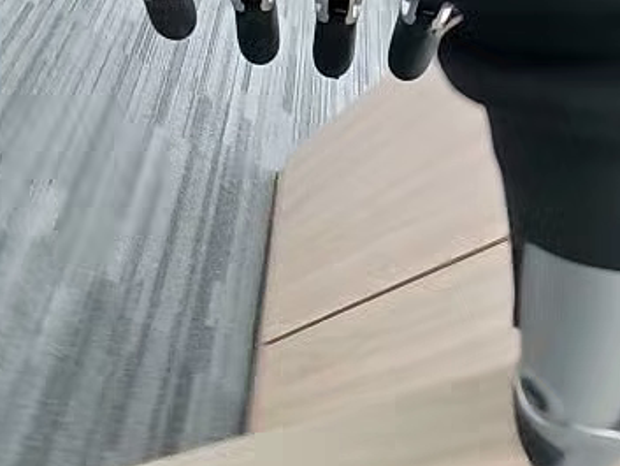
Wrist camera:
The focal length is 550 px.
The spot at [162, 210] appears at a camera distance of 92 centimeters.
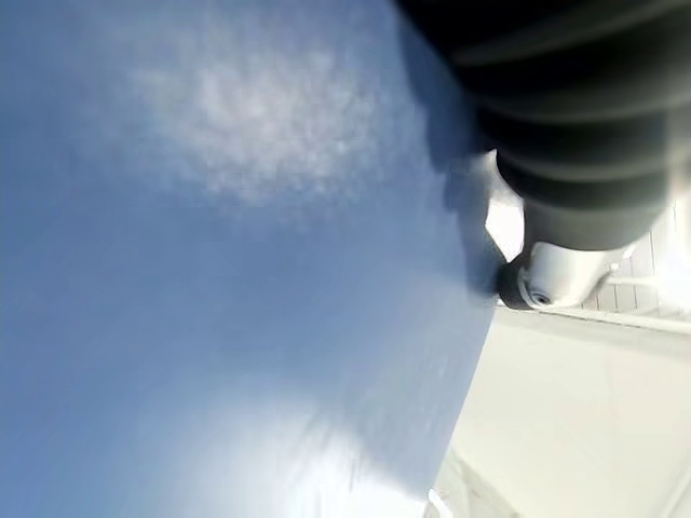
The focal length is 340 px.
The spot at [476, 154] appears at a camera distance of 9 centimeters.
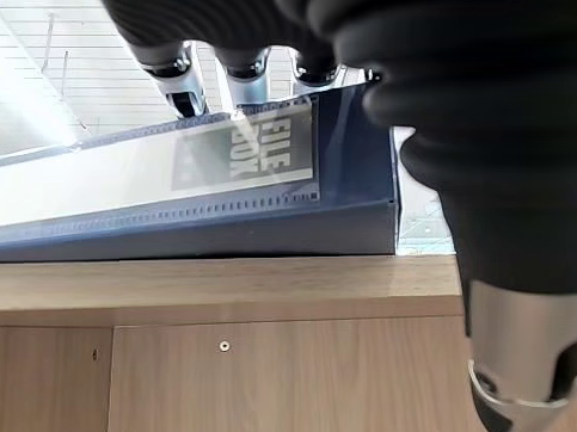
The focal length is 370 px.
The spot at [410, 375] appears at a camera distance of 35 centimeters.
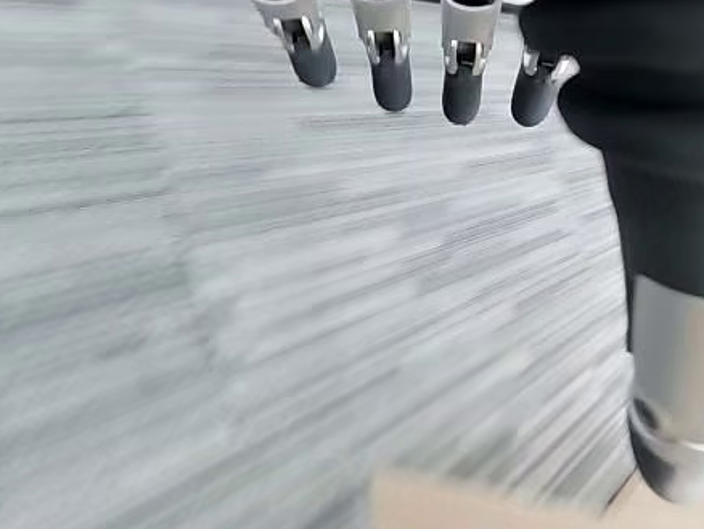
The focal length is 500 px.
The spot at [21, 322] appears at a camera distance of 60 centimeters.
